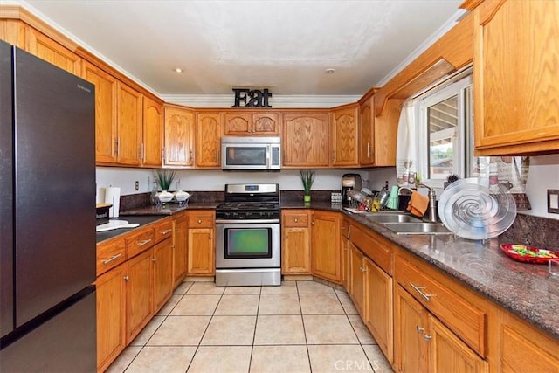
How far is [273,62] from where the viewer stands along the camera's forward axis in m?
2.60

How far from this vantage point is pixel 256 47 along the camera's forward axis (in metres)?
2.31

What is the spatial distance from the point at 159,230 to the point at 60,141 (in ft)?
4.56

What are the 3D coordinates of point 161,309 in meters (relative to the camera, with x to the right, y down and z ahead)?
(-1.10, 1.15, 2.48)

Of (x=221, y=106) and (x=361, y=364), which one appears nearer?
(x=361, y=364)

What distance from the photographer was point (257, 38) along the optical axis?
2.17m

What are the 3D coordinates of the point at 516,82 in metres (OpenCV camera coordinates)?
(0.93, -0.41, 1.04)

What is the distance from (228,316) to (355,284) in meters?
1.16

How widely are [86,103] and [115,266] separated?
1.00 metres

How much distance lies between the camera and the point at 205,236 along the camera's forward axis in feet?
10.2

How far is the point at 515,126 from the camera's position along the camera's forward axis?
105 centimetres

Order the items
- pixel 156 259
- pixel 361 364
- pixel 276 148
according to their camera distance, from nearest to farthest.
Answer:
1. pixel 361 364
2. pixel 156 259
3. pixel 276 148

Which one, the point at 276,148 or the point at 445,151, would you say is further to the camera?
the point at 276,148

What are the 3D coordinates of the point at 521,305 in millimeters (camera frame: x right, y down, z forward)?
(660, 323, 725)

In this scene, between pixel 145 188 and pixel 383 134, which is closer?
pixel 383 134

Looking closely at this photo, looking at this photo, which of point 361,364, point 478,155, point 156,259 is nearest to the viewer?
point 478,155

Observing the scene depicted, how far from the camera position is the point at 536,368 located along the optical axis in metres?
0.69

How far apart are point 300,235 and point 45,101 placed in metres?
2.56

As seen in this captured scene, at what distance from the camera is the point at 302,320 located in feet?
7.48

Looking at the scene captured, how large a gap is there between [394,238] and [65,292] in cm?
163

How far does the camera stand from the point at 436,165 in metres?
2.45

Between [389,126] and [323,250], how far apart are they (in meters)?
1.51

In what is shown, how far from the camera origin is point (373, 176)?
11.8ft
